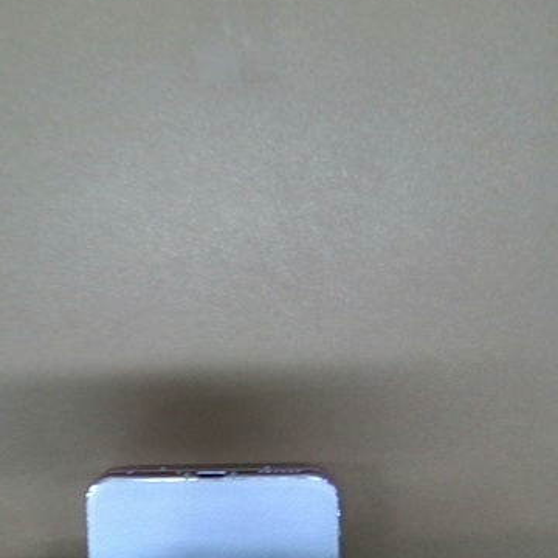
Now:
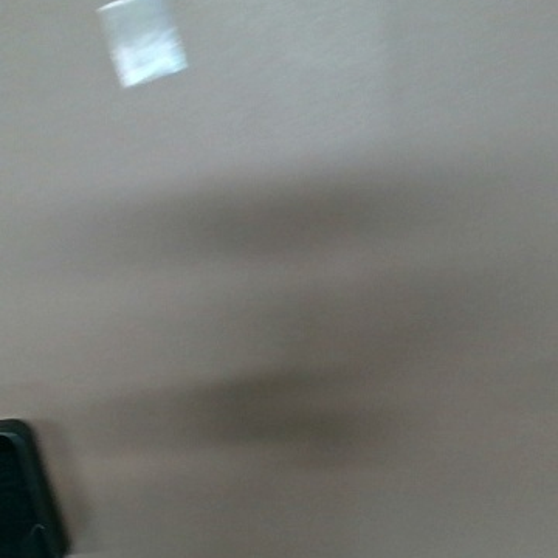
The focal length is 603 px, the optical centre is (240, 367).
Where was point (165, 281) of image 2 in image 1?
[212, 357]
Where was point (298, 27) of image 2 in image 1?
[436, 43]
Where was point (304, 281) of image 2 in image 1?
[412, 375]
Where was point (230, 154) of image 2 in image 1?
[329, 190]
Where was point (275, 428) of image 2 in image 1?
out of view
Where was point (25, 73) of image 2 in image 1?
[63, 51]
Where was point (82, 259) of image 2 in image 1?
[95, 314]
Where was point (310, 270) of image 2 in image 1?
[422, 360]
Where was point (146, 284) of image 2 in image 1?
[184, 359]
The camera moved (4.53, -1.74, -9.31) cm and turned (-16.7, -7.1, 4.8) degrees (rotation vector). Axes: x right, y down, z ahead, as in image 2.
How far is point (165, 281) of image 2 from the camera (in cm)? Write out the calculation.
In image 1: (212, 357)
Lens distortion: small
Corrected for the turn = (212, 357) rotated by (16.7, 7.1, -4.8) degrees = (279, 174)
Shift in x = 279 − 165 = 114 px
Pixels from centre = 279 − 240 = 39 px
Depth = (focal length × move right − pixels from centre × move ahead) ÷ shift = (603 × 4.53 − 39 × (-9.31)) ÷ 114 = (2731.59 − (-363.09)) ÷ 114 = 3094.68 ÷ 114 = 27.1 cm
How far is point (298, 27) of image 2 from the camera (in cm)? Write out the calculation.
In image 1: (436, 43)
Lens distortion: small
Corrected for the turn = (436, 43) rotated by (16.7, 7.1, -4.8) degrees = (541, -291)
Shift in y = -291 − 27 = -318 px
Pixels from centre = -291 − 367 = -658 px
Depth = (focal length × move down − pixels from centre × move ahead) ÷ shift = (603 × (-1.74) − (-658) × (-9.31)) ÷ (-318) = (-1049.22 − 6125.98) ÷ (-318) = -7175.2 ÷ (-318) = 22.6 cm
